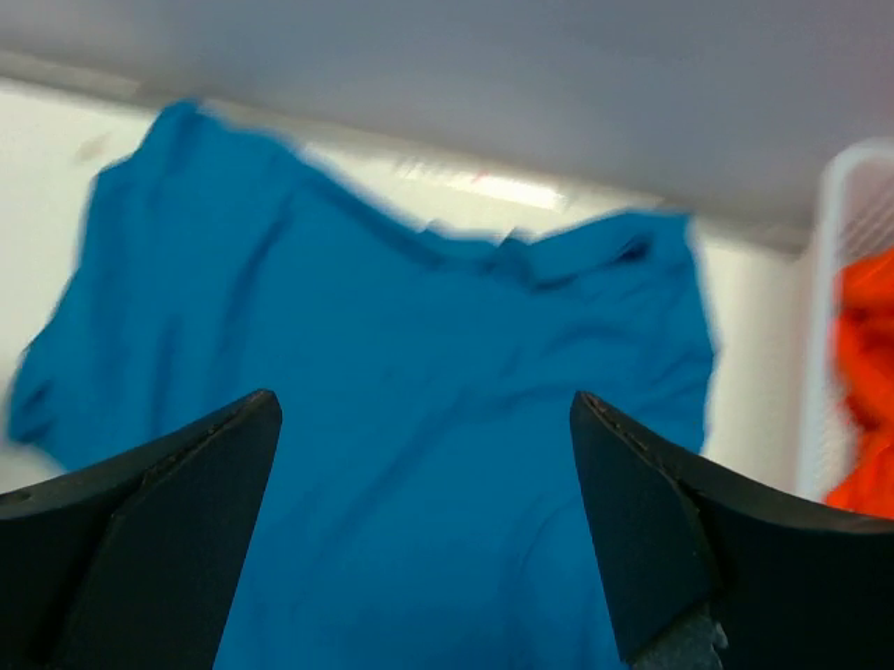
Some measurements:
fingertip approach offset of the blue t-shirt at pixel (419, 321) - 0.207 meters.
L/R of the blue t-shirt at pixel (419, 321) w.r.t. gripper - Left.
